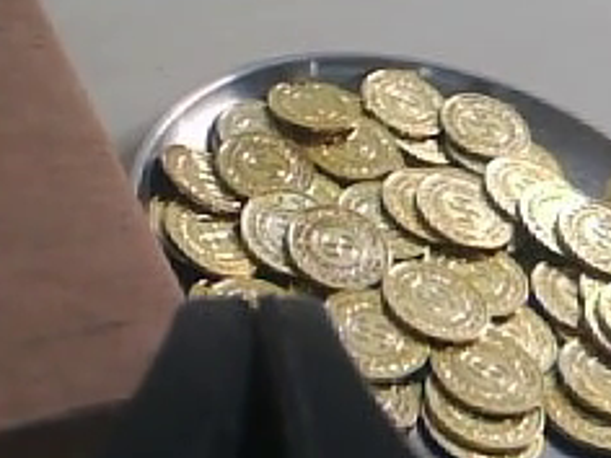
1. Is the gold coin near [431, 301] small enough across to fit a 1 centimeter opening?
No.
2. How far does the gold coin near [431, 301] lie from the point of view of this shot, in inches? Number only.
15.6
